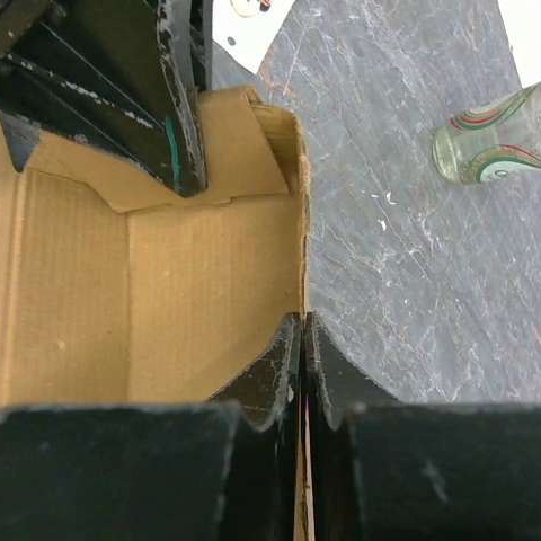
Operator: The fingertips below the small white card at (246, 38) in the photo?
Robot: Yes.
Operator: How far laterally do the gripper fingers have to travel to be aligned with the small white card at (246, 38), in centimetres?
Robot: Something like 3.3cm to the left.
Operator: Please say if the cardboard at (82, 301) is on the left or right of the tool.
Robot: Left.
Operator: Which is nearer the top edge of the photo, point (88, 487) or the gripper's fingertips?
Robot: The gripper's fingertips are nearer the top of the photo than point (88, 487).
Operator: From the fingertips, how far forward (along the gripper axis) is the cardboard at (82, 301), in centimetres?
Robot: Still 2.4cm.
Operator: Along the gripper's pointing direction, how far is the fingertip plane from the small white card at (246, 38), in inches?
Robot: Something like 8.0in.
